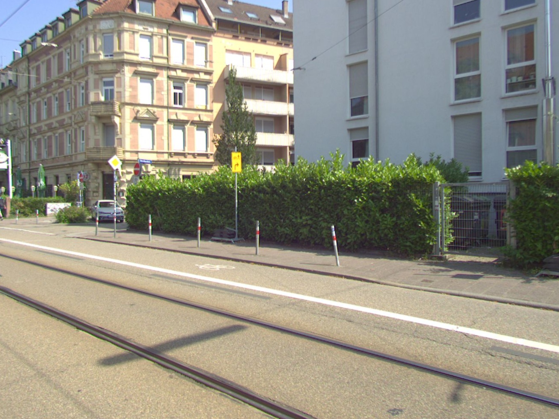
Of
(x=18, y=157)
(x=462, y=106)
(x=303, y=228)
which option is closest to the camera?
(x=303, y=228)

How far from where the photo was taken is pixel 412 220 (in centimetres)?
1065

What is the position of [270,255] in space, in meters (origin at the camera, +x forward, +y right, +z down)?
(11.85, -0.26, 1.23)

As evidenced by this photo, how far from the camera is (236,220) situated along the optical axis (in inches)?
561

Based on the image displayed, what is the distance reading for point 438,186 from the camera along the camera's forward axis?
10.2m

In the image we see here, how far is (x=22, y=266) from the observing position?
9.74m

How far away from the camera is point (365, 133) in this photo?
58.9ft

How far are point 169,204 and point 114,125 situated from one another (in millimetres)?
18906

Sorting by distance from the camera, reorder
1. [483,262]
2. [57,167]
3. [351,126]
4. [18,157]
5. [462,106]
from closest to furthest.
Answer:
[483,262]
[462,106]
[351,126]
[57,167]
[18,157]

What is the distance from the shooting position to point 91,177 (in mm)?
33120

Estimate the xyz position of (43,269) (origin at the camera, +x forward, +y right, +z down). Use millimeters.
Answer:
(9422, -5327, 1318)

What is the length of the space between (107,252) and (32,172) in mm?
34483

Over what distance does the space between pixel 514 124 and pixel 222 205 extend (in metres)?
10.2

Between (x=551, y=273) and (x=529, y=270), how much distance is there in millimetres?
747

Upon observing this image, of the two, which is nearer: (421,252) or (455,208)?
(421,252)

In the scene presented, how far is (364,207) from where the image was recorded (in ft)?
36.5

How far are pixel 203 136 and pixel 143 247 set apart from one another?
2360 cm

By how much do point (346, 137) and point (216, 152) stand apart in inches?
797

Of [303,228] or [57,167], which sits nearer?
[303,228]

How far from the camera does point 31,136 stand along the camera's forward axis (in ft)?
136

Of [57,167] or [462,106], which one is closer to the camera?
[462,106]

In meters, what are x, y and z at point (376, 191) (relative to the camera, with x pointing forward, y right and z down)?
(11.19, 2.47, -0.45)

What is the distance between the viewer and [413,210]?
34.9 feet
